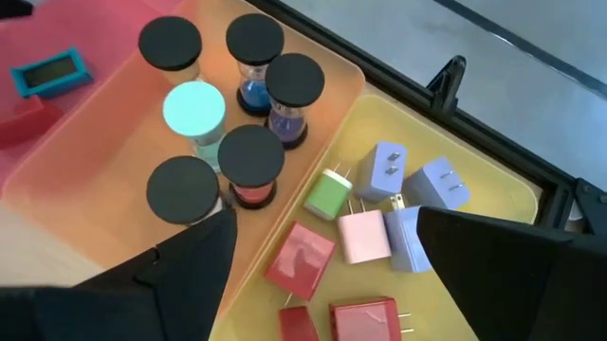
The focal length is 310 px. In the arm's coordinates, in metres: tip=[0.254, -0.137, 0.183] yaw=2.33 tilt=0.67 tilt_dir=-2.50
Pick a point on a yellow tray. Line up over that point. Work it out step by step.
Yellow tray: at (493, 180)
Where the gripper would land: (297, 249)
Error right in the image: about 0.184 m
Error up in the image: about 0.063 m
Image right, in the arm's axes = (cos(yaw), sin(yaw)) = (cos(2.33), sin(2.33)) = (-0.688, 0.725)
Image up, in the arm's axes = (-sin(yaw), cos(yaw)) = (-0.725, -0.688)
Move = error right * image right + error up * image up = 0.184 * (-0.688, 0.725) + 0.063 * (-0.725, -0.688) = (-0.172, 0.090) m
Goal = tip + move = (0.254, -0.137) + (-0.172, 0.090) = (0.082, -0.047) m
Length of the move = sqrt((-0.172)^2 + 0.090^2) = 0.194 m
Lined up to begin with (within 0.02 m)? 0.194 >= 0.02, so no
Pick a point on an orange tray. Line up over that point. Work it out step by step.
Orange tray: at (104, 151)
Where the gripper would land: (297, 249)
Error right in the image: about -0.183 m
Error up in the image: about 0.090 m
Image right, in the arm's axes = (cos(yaw), sin(yaw)) = (cos(2.33), sin(2.33)) = (-0.688, 0.725)
Image up, in the arm's axes = (-sin(yaw), cos(yaw)) = (-0.725, -0.688)
Move = error right * image right + error up * image up = -0.183 * (-0.688, 0.725) + 0.090 * (-0.725, -0.688) = (0.061, -0.195) m
Goal = tip + move = (0.254, -0.137) + (0.061, -0.195) = (0.315, -0.332) m
Length of the move = sqrt(0.061^2 + (-0.195)^2) = 0.204 m
Lined up to begin with (within 0.02 m)? 0.204 >= 0.02, so no
